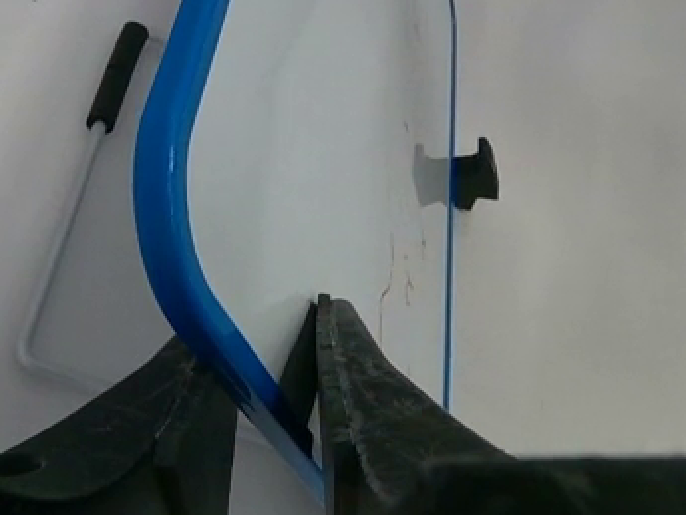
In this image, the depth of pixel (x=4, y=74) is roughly 26.6 centimeters.
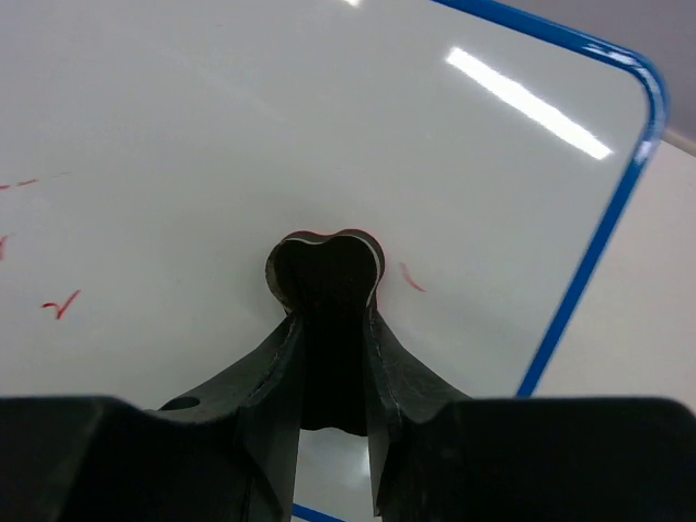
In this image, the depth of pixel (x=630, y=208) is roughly 32.2 centimeters.
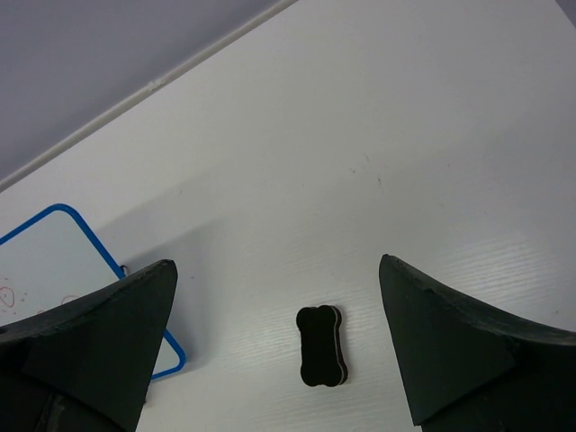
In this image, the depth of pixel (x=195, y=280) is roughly 43.0 centimeters.
